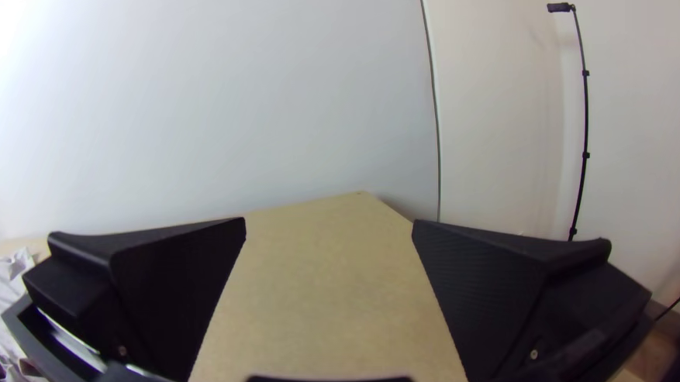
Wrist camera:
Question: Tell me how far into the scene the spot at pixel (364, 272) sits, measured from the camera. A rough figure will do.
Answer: 32 centimetres

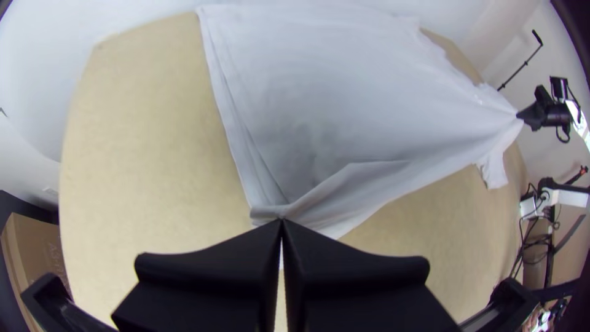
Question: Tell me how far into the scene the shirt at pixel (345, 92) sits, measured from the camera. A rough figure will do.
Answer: 27 centimetres

